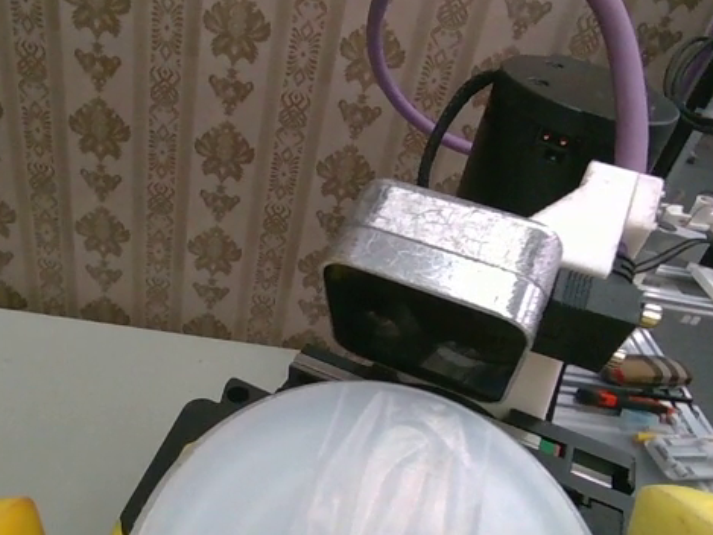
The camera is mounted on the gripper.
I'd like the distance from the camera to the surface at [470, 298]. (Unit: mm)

~105 millimetres

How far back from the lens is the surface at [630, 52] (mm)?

~156 millimetres

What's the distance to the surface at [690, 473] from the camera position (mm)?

~806 millimetres

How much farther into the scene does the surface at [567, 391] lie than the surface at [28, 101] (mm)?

~273 millimetres

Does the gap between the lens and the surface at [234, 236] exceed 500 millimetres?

yes

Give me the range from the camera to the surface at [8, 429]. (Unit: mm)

~249 millimetres

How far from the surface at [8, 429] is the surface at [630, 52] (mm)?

~272 millimetres

